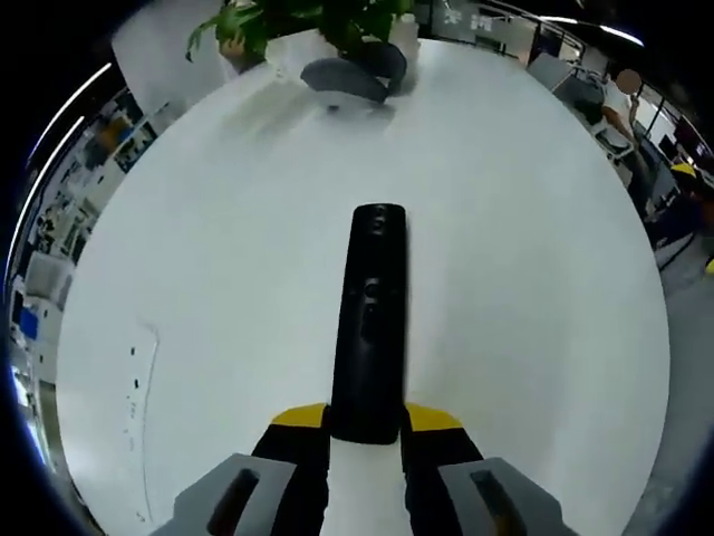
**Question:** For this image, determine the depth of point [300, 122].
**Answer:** about 24.2 cm

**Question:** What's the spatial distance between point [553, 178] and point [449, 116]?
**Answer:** about 15.1 cm

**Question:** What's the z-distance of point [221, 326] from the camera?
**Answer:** about 14.7 cm

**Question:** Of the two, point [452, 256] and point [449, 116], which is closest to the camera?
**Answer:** point [452, 256]

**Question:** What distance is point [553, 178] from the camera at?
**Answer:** about 18.6 cm

